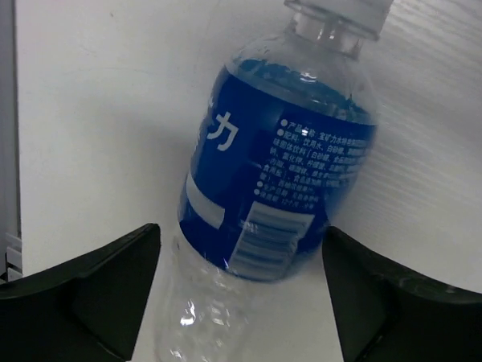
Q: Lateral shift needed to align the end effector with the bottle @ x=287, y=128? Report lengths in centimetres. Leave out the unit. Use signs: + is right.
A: +1.7
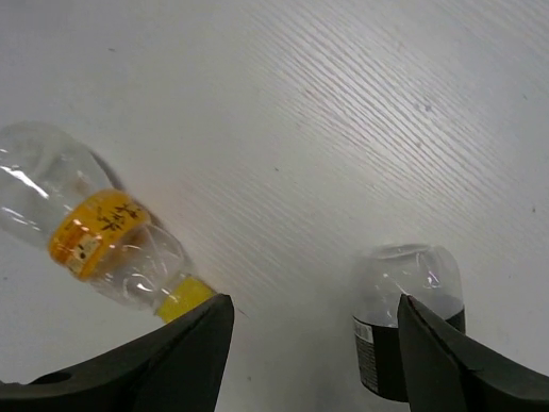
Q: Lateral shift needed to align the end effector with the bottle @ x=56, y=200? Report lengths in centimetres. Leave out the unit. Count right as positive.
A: -18.4
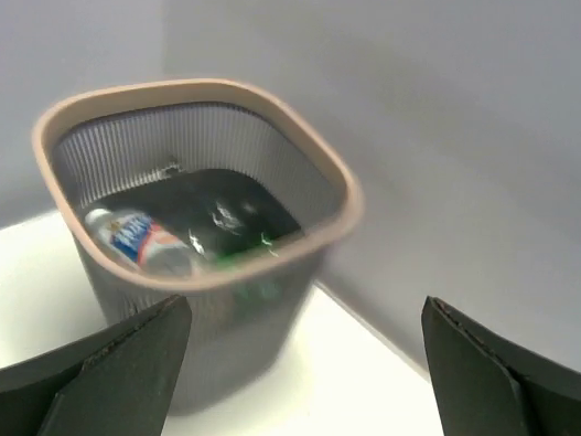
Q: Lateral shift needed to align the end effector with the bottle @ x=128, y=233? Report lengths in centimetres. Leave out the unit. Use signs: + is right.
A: -19.4
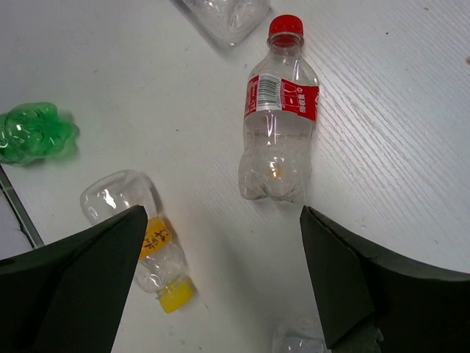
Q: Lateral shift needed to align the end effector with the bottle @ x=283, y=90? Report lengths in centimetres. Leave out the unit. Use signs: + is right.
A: +4.3
